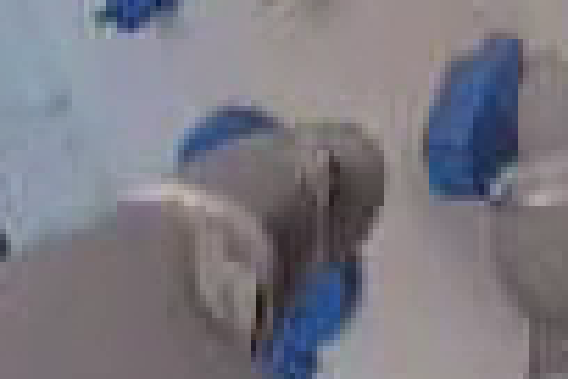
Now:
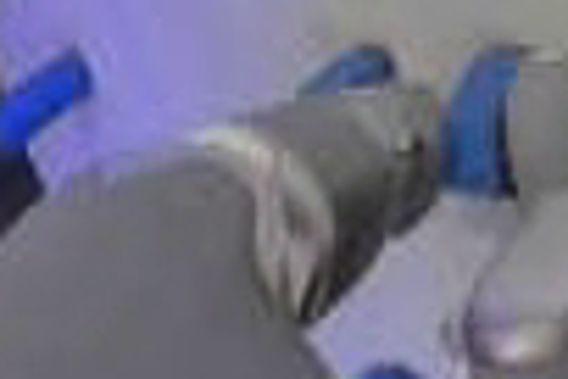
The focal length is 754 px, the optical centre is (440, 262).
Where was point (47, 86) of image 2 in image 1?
out of view
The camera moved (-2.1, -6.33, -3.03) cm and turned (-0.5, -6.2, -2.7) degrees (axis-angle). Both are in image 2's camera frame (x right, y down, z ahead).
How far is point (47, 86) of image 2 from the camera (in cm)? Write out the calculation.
Match in image 1: out of view, so can't triangulate
Depth ≈ 23.3 cm
